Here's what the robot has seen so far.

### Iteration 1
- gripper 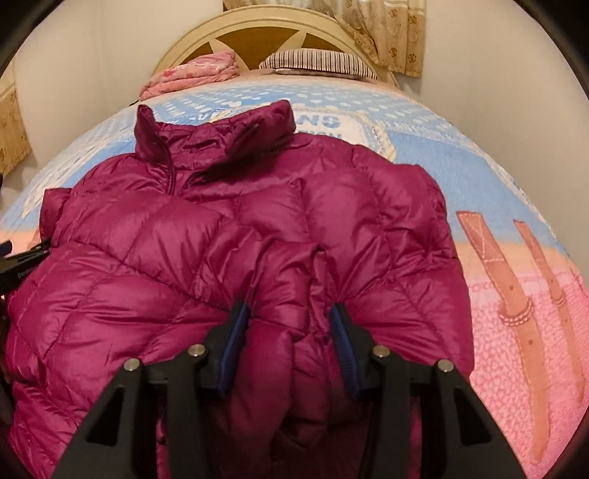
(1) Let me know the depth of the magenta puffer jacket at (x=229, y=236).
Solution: 12.2cm.
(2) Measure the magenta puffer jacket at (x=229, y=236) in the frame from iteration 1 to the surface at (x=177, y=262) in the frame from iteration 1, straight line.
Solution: 3.2cm.
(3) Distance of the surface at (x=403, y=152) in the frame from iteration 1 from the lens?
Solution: 26.4cm.

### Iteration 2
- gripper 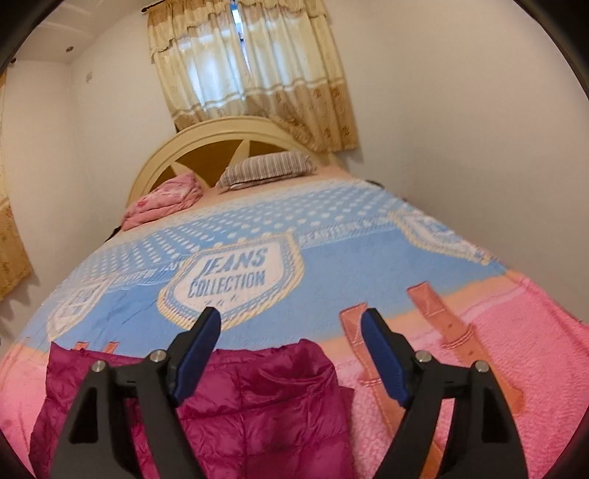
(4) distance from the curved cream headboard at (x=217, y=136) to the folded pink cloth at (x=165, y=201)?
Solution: 60.9cm.
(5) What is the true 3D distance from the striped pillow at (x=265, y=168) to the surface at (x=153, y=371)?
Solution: 132.8cm.

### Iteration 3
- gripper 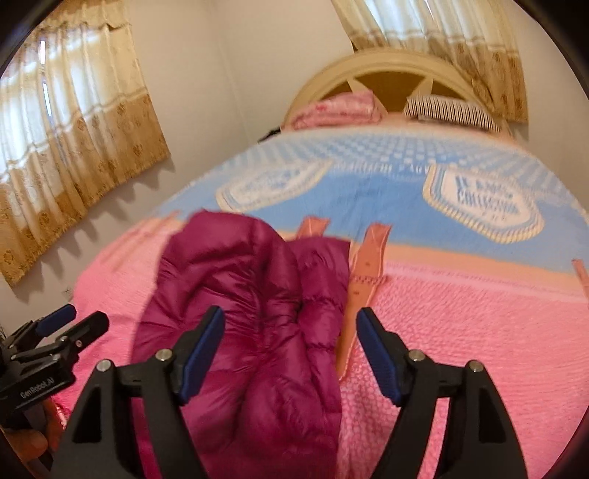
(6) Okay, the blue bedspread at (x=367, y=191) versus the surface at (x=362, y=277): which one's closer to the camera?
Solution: The surface at (x=362, y=277).
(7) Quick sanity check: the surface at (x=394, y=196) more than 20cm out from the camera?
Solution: Yep.
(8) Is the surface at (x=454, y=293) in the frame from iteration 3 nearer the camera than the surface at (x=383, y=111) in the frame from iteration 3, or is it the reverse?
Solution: The surface at (x=454, y=293) in the frame from iteration 3.
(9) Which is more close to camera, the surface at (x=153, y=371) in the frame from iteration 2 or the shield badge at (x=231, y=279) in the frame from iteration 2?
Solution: The surface at (x=153, y=371) in the frame from iteration 2.
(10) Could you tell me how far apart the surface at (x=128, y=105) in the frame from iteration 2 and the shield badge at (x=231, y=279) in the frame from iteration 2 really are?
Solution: 188.6cm.
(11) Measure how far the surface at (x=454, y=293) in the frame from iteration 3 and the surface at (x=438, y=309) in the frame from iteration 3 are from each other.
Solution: 3.2cm.
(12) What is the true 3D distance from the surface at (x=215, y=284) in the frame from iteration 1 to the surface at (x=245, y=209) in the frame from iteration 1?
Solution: 5.6cm.
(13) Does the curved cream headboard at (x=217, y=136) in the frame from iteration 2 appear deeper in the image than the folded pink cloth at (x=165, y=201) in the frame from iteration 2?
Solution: Yep.
